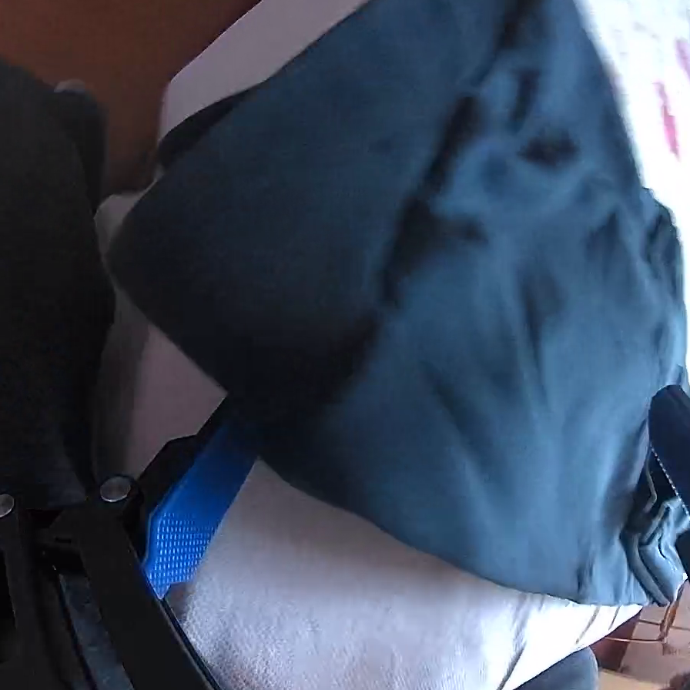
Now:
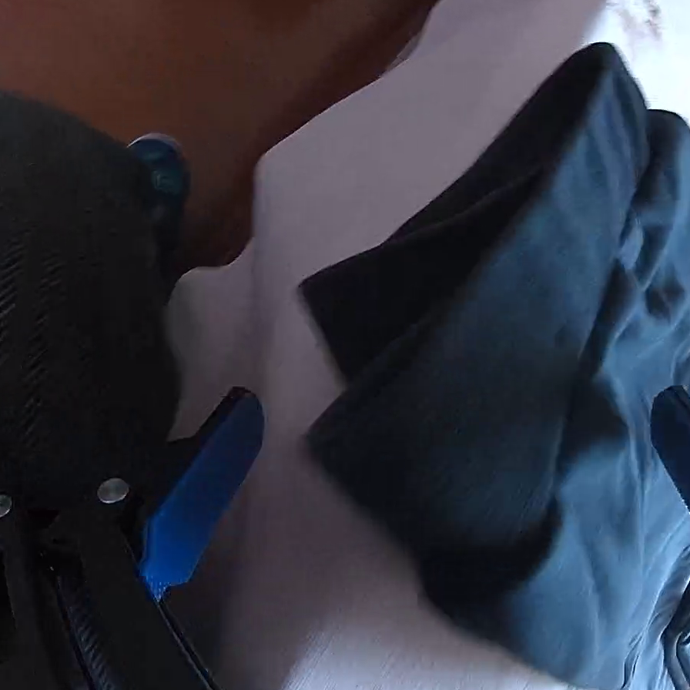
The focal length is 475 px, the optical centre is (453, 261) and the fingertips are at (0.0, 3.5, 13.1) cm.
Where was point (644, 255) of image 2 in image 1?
[521, 102]
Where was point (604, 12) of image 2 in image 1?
out of view
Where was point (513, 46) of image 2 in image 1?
out of view
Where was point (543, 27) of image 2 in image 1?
out of view
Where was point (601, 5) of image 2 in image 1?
out of view
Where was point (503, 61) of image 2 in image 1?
out of view
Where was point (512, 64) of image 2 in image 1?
out of view
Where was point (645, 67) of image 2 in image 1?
out of view
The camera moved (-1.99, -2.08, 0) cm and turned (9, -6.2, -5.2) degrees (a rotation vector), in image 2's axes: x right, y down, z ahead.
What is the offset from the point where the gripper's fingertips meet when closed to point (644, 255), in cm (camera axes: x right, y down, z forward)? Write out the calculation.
Same point in image 1: (521, 102)
Lens distortion: too large to triangulate
Depth by eye ≈ 14.7 cm
Right of the camera ≈ 6.3 cm
Down from the camera ≈ -0.2 cm
Offset = (right, down, depth) - fingertips = (6.3, -0.2, 14.7) - (0.0, 3.5, 13.1) = (6.3, -3.7, 1.6) cm
If I closed now, would that point be between the fingertips? no
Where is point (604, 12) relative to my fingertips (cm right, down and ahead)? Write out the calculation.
Same point in image 1: out of view, so can't triangulate
Depth by eye ≈ 22.0 cm
Right of the camera ≈ 8.1 cm
Down from the camera ≈ -13.4 cm
Offset = (right, down, depth) - fingertips = (8.1, -13.4, 22.0) - (0.0, 3.5, 13.1) = (8.1, -16.9, 8.9) cm
If I closed now, would that point be between the fingertips? no
